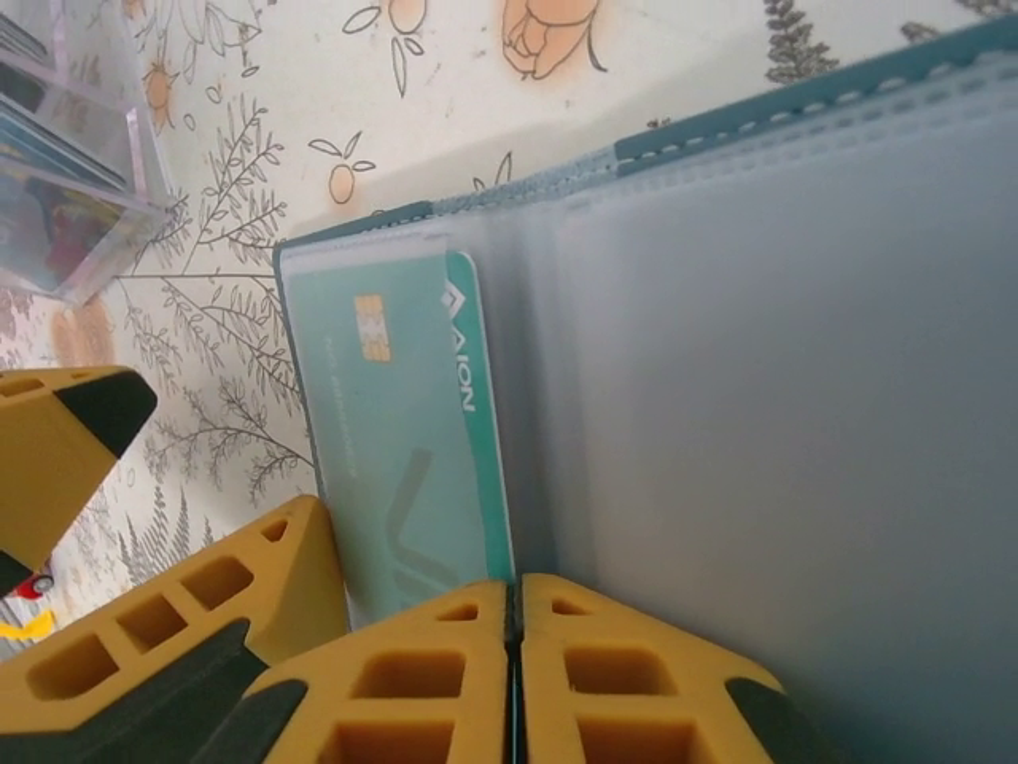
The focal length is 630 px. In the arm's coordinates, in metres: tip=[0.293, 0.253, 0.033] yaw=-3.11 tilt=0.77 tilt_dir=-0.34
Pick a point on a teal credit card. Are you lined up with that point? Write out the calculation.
Teal credit card: at (390, 346)
Spot straight below the gripper: (549, 587)
Offset right in the image ≈ -0.027 m
Offset up in the image ≈ 0.038 m
Image right, in the arm's axes = (cos(yaw), sin(yaw)) = (cos(-3.11), sin(-3.11)) = (-1.000, -0.032)
Image up, in the arm's axes = (-sin(yaw), cos(yaw)) = (0.032, -1.000)
Move = offset right · image right + offset up · image up = -0.027 · (-1.000, -0.032) + 0.038 · (0.032, -1.000) = (0.028, -0.037) m
Goal = tip + move = (0.293, 0.253) + (0.028, -0.037) = (0.321, 0.216) m
Length of the move = √(0.028² + (-0.037)²) = 0.046 m
Lined up (within 0.02 m)? 0.046 ≥ 0.02, so no
